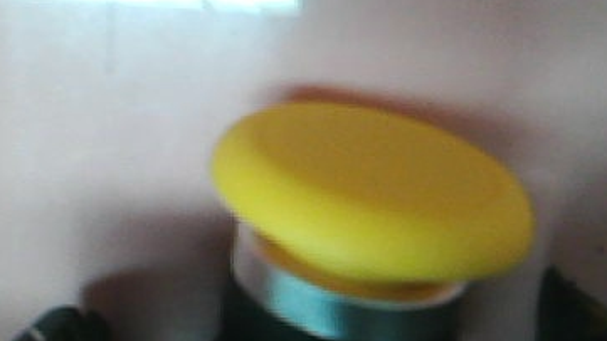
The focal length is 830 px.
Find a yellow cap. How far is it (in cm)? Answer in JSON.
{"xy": [369, 194], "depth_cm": 8.6}
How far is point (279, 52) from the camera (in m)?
0.119
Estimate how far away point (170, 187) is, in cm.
12.5
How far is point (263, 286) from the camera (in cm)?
9.0
